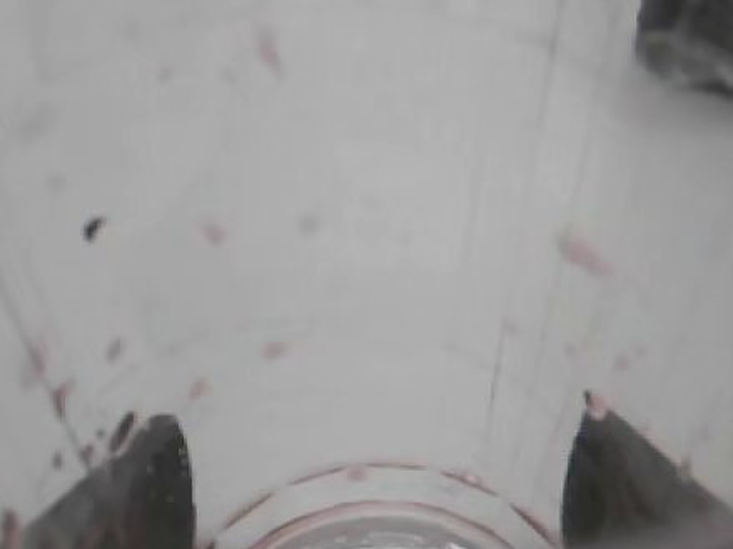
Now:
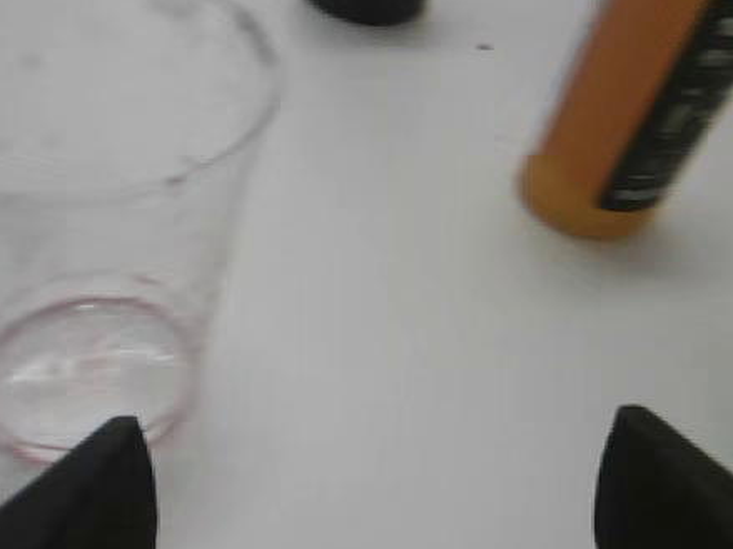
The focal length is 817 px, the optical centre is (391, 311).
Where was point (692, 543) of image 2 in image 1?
on the gripper
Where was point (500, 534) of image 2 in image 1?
out of view
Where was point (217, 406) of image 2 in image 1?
out of view
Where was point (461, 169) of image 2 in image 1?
out of view
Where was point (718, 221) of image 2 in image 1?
out of view
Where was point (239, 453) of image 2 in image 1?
out of view
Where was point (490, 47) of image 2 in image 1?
out of view
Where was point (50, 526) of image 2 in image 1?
on the gripper
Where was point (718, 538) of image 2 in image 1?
on the gripper
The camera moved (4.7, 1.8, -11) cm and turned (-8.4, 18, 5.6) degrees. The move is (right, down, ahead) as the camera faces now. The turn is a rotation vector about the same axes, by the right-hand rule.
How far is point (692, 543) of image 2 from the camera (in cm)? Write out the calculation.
In image 1: it moves with the camera, so can't triangulate
Estimated depth: about 9.4 cm
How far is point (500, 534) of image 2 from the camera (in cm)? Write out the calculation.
In image 1: out of view, so can't triangulate
Estimated depth: about 19.6 cm
